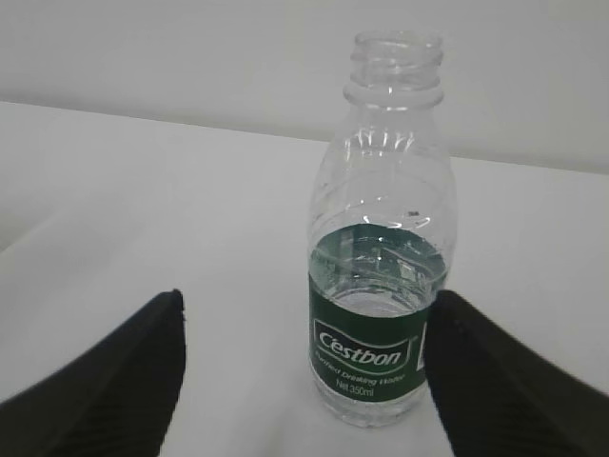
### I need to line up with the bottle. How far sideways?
2.4 cm right.

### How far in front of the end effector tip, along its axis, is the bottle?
4.5 cm.

